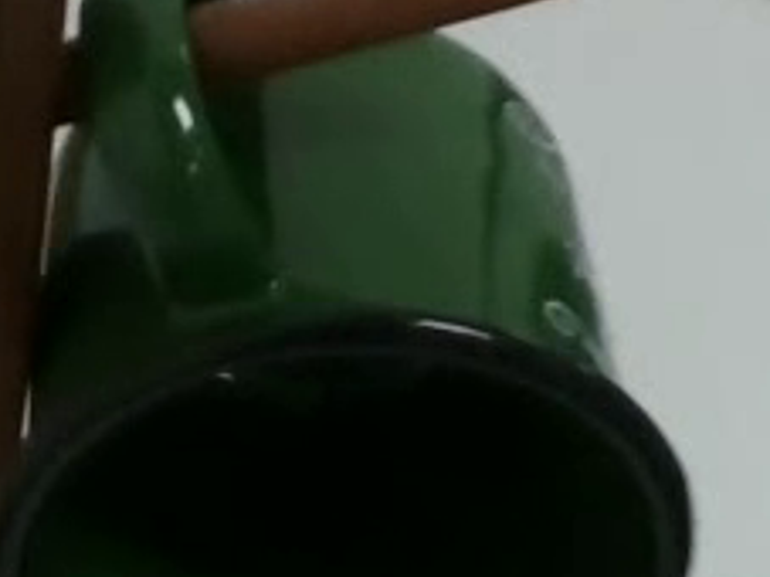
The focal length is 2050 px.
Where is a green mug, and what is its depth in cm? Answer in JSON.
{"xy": [340, 487], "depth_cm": 30.4}
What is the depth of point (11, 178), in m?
0.24
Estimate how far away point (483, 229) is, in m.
0.25
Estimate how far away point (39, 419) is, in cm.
24.9
